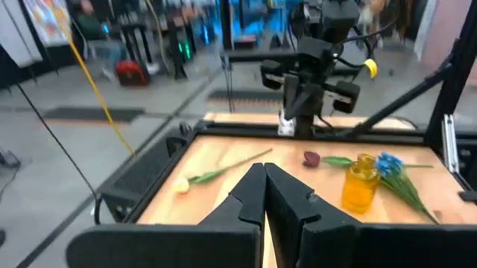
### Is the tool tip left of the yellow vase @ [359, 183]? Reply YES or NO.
YES

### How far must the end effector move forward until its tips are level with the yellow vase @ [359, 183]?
32.9 cm along the approach axis.

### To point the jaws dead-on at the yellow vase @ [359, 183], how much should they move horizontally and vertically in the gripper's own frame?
Move the gripper 23.0 cm to the right and 20.0 cm down.

